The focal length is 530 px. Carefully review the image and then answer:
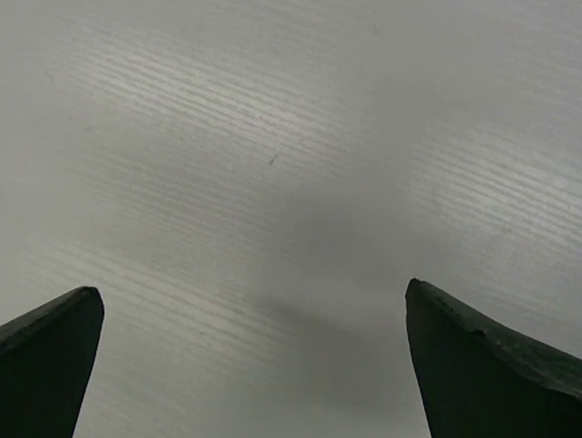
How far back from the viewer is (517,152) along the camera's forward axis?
203 mm

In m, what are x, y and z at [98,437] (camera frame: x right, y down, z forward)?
(-0.090, 0.102, 0.242)

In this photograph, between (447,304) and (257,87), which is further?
(257,87)

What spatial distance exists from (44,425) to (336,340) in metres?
0.132

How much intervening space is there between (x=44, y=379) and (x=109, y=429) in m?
0.150

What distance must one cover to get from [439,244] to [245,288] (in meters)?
0.082

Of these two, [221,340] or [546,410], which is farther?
[221,340]

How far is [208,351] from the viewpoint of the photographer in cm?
23.0

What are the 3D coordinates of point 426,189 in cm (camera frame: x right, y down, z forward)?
(5.3, -1.1, 21.0)

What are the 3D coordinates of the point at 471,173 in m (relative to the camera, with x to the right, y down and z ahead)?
(0.069, -0.017, 0.207)

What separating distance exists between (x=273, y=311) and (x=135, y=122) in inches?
4.01

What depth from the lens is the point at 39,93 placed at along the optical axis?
0.783ft

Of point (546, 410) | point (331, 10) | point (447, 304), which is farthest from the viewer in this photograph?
point (331, 10)

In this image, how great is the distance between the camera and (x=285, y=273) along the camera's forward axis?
0.222 metres

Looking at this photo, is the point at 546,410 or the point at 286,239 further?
the point at 286,239

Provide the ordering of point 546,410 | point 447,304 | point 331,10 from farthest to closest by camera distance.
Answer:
point 331,10 → point 447,304 → point 546,410

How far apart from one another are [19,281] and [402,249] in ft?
0.583

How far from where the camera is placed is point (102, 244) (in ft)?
0.776

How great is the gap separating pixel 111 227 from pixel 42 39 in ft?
0.301

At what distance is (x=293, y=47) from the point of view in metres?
0.217

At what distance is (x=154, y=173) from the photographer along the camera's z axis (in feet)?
0.756

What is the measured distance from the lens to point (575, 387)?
75 millimetres

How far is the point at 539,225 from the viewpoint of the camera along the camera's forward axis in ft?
0.666
